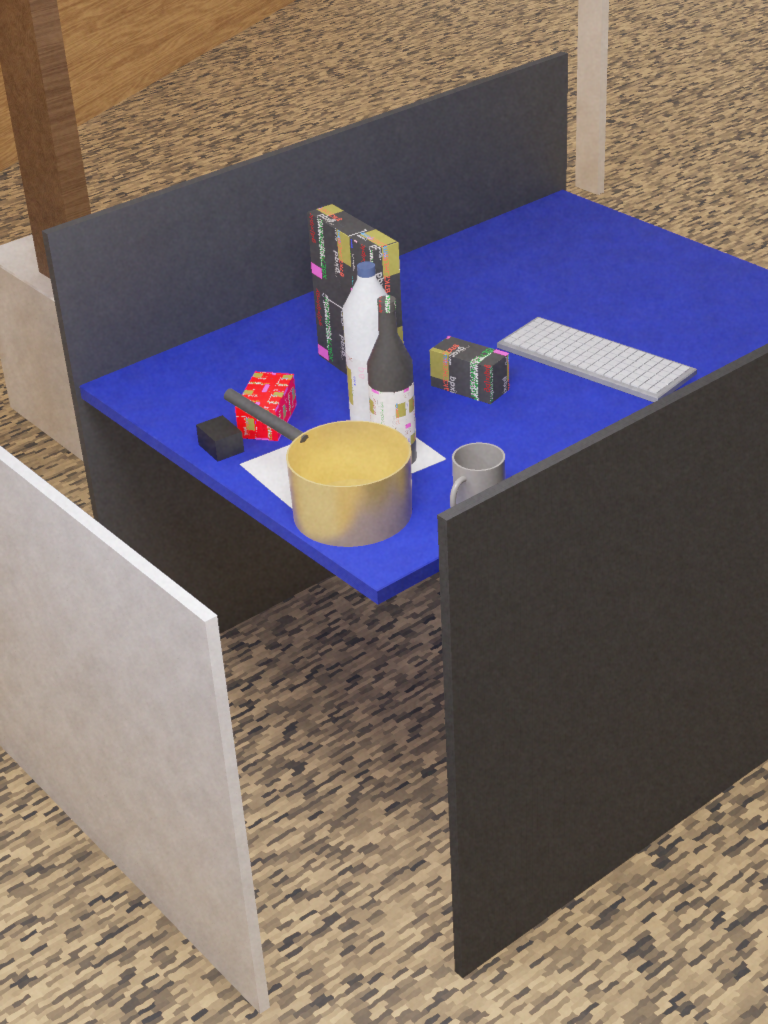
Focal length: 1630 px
> Determine whether the keyboard at (597, 359) is located at a distance greater than 5 feet from the camera.
yes
> I want to know how far the surface at (268, 430) is from the camera. No need to be exact. Write numbers in words.
nine feet
> Quick one: depth of the box at (269, 398)? No need to be exact. Write numbers in words.
nine feet
